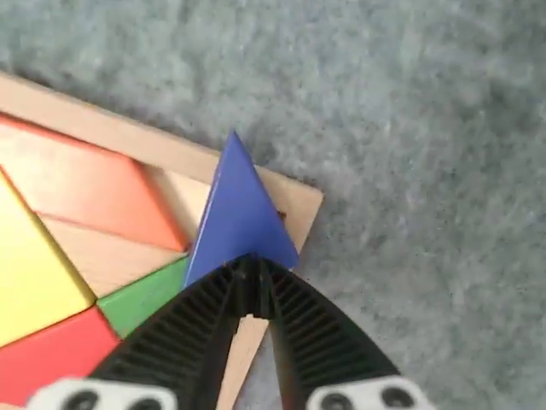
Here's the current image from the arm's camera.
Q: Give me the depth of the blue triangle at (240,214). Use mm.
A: 127 millimeters
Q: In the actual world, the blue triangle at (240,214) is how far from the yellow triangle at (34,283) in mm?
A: 76 millimeters
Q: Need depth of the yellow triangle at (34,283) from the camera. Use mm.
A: 135 millimeters
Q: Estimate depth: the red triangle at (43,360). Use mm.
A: 143 millimeters
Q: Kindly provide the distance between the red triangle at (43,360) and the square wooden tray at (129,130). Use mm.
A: 92 millimeters
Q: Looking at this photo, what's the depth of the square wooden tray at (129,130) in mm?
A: 123 millimeters
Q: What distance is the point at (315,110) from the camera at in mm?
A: 134 millimeters
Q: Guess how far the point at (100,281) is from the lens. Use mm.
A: 141 millimeters
